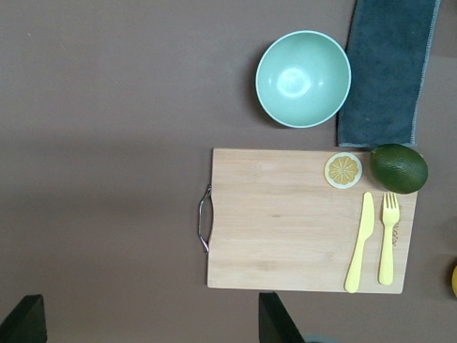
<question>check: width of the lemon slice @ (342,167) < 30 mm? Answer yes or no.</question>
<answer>no</answer>
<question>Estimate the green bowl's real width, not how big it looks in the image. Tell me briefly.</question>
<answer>Something like 131 mm.</answer>
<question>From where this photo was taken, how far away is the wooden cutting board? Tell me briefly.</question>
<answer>The depth is 592 mm.</answer>
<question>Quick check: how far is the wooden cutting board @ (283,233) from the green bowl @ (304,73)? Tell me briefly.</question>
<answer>My estimate is 254 mm.</answer>
